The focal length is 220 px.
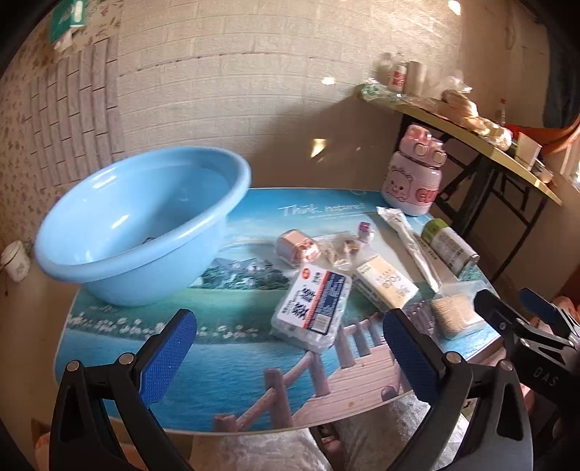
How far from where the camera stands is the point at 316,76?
0.603m

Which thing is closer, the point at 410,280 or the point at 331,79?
the point at 410,280

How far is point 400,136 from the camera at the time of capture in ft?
2.261

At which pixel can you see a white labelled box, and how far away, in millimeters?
(313, 306), 181 millimeters

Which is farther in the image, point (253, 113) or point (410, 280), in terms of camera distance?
point (253, 113)

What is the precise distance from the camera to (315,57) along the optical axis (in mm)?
550

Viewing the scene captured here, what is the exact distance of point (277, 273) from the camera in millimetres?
240

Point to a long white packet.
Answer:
(409, 246)

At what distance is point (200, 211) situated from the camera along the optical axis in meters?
0.290

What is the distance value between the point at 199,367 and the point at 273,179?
795 mm

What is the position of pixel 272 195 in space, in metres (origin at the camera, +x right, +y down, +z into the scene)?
(-0.029, -0.085, 0.373)

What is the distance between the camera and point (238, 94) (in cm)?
60.9

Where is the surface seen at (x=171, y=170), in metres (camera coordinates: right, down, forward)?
(-0.174, -0.112, 0.283)

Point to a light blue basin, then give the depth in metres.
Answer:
(141, 224), 0.272 metres

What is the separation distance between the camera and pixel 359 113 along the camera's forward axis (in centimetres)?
71.4

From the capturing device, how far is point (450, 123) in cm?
32.1

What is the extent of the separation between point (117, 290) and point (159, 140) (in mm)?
753

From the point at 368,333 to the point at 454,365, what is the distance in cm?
14.0

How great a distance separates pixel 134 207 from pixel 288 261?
24.6cm

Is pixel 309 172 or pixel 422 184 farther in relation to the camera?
pixel 309 172

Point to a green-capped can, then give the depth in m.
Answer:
(449,248), 0.250 m
